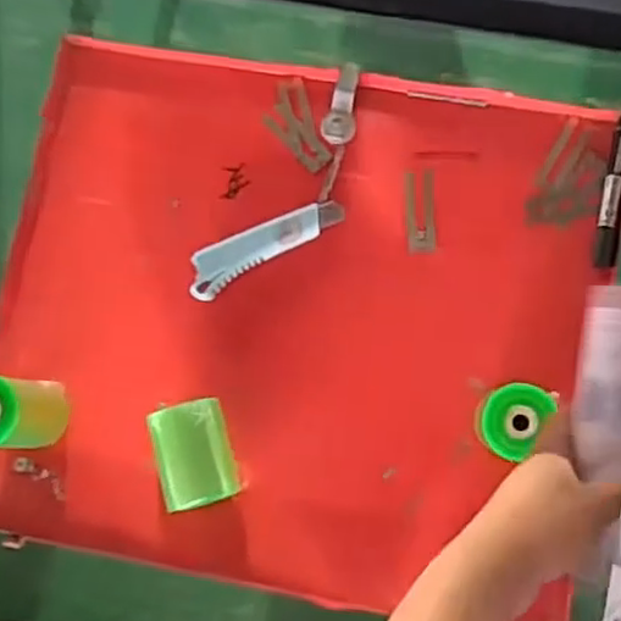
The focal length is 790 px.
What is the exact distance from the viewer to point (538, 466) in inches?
19.00

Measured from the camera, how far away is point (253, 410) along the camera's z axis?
0.740 m

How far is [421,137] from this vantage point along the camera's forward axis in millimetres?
732

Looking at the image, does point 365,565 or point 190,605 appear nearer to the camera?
point 365,565

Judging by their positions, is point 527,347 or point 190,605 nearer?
point 527,347

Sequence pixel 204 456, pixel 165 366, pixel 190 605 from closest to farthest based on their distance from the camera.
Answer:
pixel 204 456
pixel 165 366
pixel 190 605

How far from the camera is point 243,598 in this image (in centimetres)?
144.4

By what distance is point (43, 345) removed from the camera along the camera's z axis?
746 mm

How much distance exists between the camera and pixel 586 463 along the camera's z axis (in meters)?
0.496

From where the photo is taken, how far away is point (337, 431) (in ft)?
2.395

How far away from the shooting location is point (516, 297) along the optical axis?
27.76 inches

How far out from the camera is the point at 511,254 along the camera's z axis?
0.712m

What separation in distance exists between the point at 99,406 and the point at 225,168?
0.834ft

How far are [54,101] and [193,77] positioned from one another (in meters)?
0.142

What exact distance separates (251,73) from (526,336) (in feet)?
1.215

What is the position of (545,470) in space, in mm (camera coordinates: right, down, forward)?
(145, 97, 477)

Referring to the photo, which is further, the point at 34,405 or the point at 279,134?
the point at 279,134

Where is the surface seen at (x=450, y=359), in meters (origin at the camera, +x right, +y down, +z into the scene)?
(0.129, 0.044, 0.715)

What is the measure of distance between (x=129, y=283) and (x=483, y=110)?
0.370 metres

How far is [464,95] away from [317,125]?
0.144 m

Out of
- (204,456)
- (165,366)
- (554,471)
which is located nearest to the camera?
(554,471)

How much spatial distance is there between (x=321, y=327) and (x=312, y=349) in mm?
22

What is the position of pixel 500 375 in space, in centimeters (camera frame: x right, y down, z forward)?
(17.2, 5.7, 70.0)
